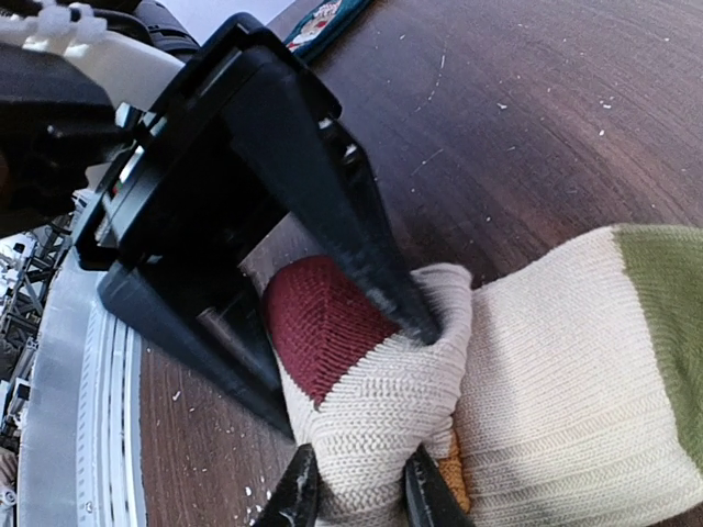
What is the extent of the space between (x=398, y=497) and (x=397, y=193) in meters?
0.121

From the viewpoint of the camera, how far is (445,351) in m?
0.088

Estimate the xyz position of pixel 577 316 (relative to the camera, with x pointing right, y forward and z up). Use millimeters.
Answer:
(61, 89, -15)

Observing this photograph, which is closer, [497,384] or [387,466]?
[387,466]

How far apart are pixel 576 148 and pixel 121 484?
1.066 ft

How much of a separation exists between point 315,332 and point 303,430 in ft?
0.083

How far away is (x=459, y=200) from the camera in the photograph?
0.456 feet

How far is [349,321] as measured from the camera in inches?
3.68

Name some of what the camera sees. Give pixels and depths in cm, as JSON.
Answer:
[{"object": "socks", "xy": [385, 406], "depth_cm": 7.8}]

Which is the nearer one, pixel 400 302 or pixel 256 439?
pixel 400 302

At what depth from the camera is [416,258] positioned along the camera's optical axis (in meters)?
0.139

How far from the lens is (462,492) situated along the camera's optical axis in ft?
0.269

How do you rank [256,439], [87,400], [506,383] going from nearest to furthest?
[506,383]
[256,439]
[87,400]

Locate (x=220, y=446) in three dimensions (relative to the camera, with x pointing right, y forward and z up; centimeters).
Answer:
(-6.5, 15.5, -8.9)

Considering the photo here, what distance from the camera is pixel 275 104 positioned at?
0.081m

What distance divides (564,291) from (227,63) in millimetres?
114

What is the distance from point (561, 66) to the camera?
0.135 metres

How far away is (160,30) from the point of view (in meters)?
0.126
